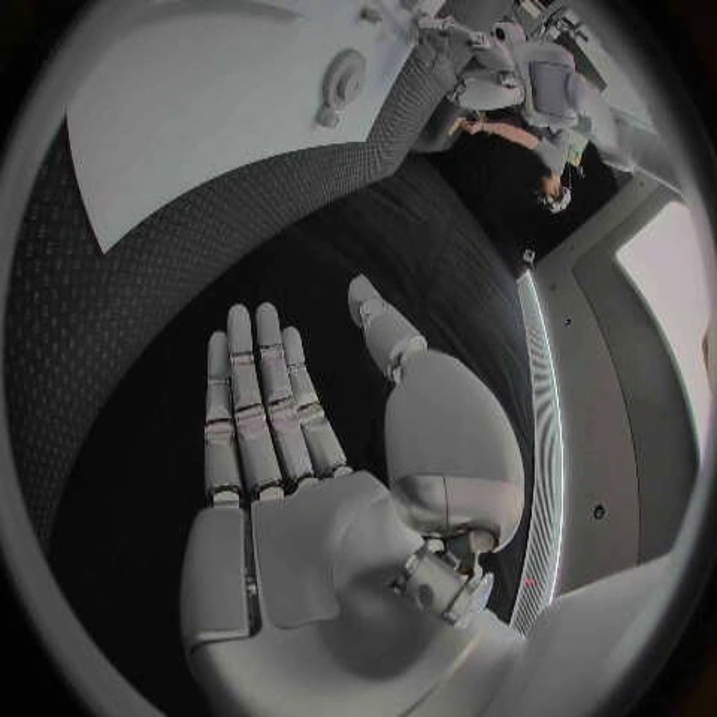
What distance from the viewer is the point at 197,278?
182 mm

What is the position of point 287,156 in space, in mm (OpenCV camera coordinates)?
(-75, -187, 182)

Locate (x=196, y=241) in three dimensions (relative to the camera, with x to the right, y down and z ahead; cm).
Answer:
(-15.3, -9.2, 15.0)

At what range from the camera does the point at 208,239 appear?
0.539ft

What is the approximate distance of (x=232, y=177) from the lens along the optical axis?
0.457 feet

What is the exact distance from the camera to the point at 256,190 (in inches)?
7.14

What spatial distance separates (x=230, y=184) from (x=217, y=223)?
1.41 inches

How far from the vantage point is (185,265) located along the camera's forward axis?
0.505 ft

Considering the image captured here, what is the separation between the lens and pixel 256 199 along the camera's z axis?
0.19 meters

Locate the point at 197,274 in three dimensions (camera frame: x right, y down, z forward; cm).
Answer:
(-17.3, -7.5, 17.9)

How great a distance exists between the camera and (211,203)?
139 mm

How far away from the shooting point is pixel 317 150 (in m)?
0.22

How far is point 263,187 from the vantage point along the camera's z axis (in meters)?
0.19
